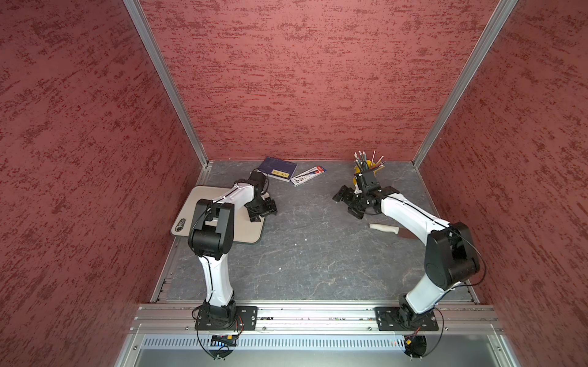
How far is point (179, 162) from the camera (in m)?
1.026
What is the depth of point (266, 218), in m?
1.006
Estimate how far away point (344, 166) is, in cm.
122.1
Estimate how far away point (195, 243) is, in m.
0.538
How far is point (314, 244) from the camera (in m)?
0.930
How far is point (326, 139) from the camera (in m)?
1.154
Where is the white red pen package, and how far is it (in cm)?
(313, 172), 116.2 cm
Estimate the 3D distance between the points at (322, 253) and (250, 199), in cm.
39.0
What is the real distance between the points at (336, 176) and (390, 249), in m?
0.437
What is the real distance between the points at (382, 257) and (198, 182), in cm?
98.3
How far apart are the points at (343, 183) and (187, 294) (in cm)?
81.7
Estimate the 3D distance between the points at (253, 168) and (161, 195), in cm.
45.3
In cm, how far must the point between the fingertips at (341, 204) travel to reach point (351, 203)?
11.0
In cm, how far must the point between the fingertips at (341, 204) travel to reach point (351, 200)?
11.3
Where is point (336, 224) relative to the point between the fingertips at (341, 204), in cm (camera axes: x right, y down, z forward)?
-0.8, 9.4, 6.7
